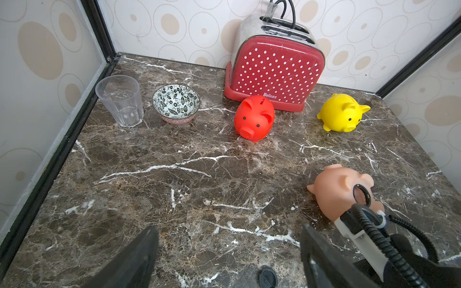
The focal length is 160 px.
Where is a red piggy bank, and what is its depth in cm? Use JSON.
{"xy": [255, 114], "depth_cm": 38.5}
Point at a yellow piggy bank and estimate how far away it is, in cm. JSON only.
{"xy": [341, 111], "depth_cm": 48.6}
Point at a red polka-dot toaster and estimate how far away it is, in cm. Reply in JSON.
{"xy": [274, 68], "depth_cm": 44.0}
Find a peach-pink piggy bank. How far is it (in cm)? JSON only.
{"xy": [332, 188], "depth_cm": 33.4}
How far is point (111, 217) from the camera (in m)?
0.30
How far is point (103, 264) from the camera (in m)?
0.27
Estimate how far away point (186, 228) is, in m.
0.32
